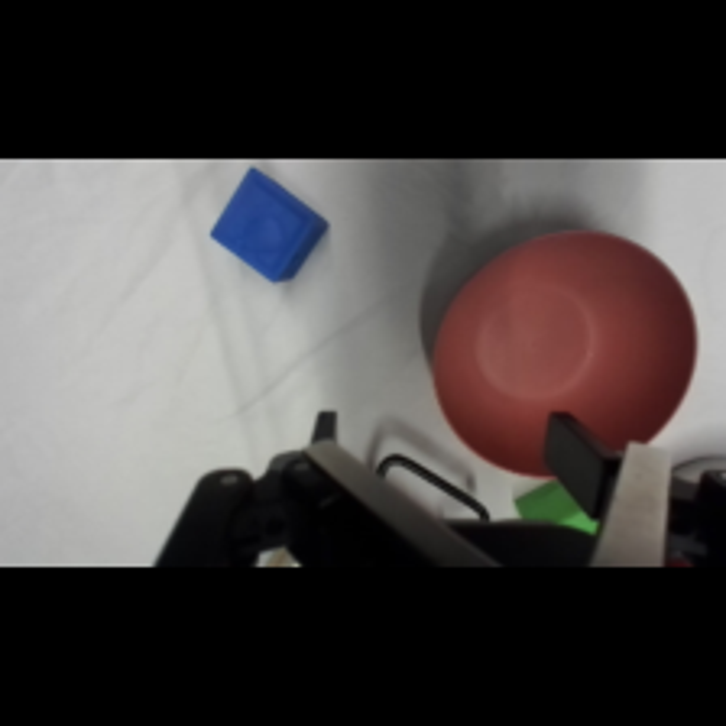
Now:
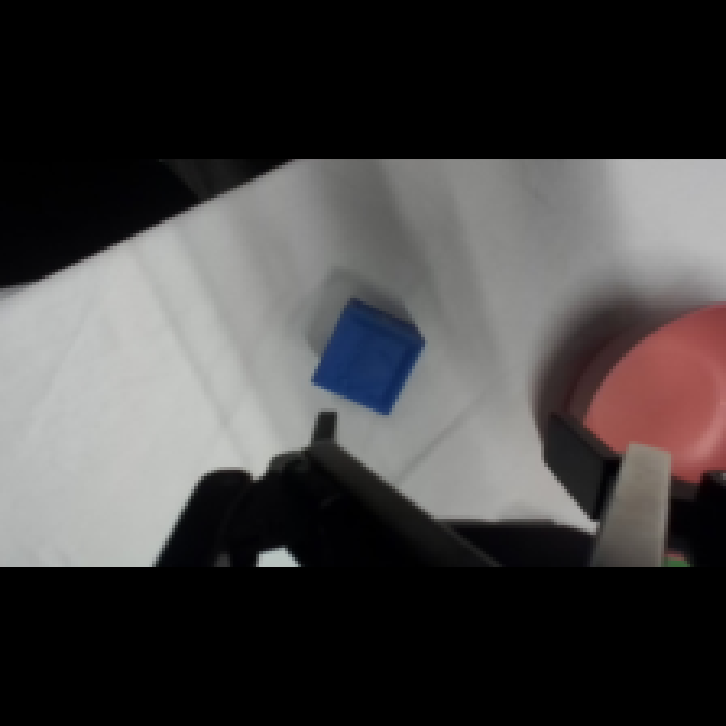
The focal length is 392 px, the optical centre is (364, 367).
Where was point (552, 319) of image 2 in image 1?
[452, 238]
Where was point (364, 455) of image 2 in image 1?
[263, 339]
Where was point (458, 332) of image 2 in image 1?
[365, 234]
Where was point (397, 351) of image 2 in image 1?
[291, 222]
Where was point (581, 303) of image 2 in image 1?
[480, 227]
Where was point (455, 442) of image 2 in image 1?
[348, 342]
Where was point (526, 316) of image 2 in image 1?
[429, 230]
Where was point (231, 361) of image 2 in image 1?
[153, 222]
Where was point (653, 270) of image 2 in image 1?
[548, 208]
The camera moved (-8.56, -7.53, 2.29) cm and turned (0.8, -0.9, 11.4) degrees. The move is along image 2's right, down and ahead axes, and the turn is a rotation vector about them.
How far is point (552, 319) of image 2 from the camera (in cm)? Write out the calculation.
Match in image 1: (452, 238)
Lens distortion: small
Corrected for the turn = (452, 238) rotated by (-0.8, 0.9, -11.4) degrees = (431, 228)
Disparity in x = 431 - 552 = -121 px
Pixels from centre = 431 - 364 = 67 px
Depth = (focal length * move right - pixels from centre * move ahead) / disparity = (392 * (-8.56) - 67 * 2.29) / (-121) = (-3355.52 - 153.43) / (-121) = -3508.95 / (-121) = 29.0 cm
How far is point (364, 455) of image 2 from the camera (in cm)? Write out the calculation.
Match in image 1: (263, 339)
Lens distortion: small
Corrected for the turn = (263, 339) rotated by (-0.8, 0.9, -11.4) degrees = (267, 364)
Disparity in x = 267 - 364 = -97 px
Pixels from centre = 267 - 364 = -97 px
Depth = (focal length * move right - pixels from centre * move ahead) / disparity = (392 * (-8.56) - (-97) * 2.29) / (-97) = (-3355.52 - (-222.13)) / (-97) = -3133.39 / (-97) = 32.3 cm
